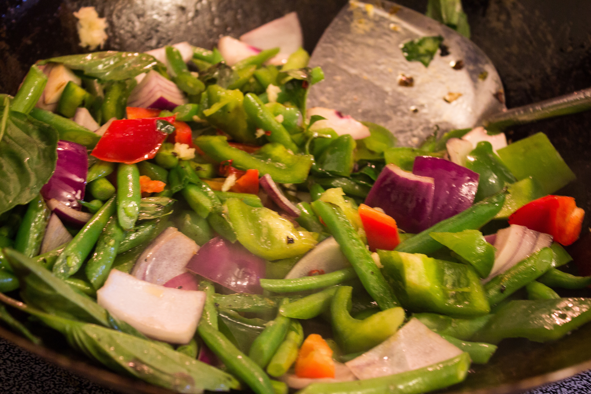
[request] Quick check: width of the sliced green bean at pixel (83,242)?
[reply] 8 mm.
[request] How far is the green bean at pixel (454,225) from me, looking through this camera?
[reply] 197 mm.
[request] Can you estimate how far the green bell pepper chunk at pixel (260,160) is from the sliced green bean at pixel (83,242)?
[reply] 88 mm.
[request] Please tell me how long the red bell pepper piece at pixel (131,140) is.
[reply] 39 mm.
